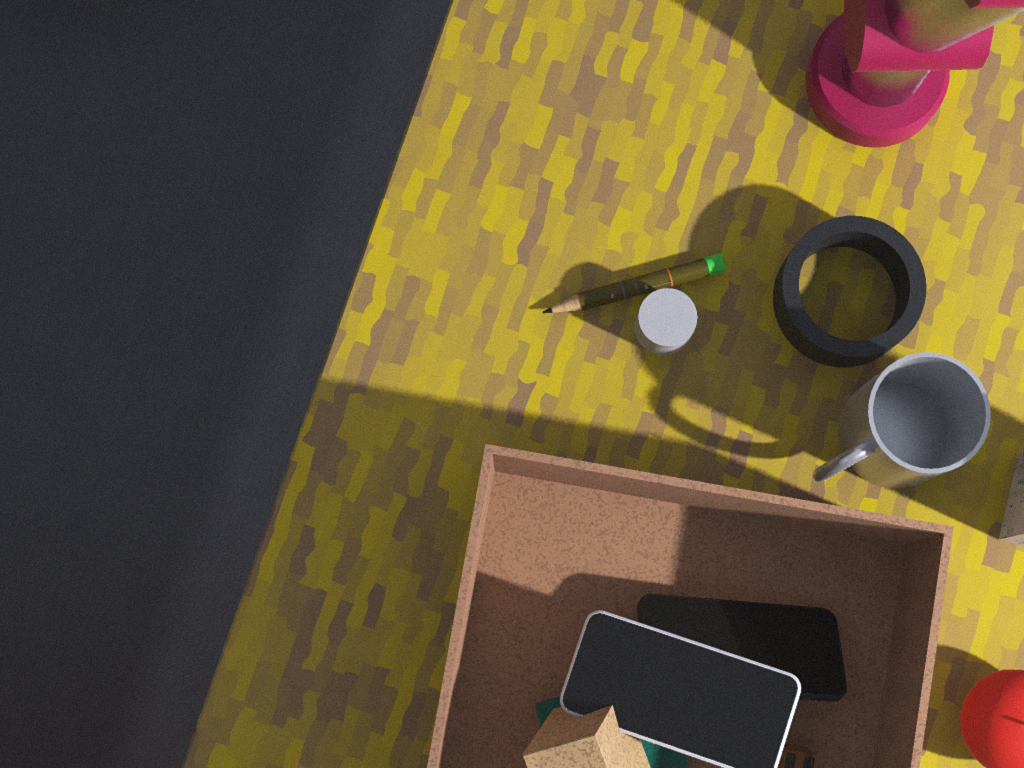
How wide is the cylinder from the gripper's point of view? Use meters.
0.04
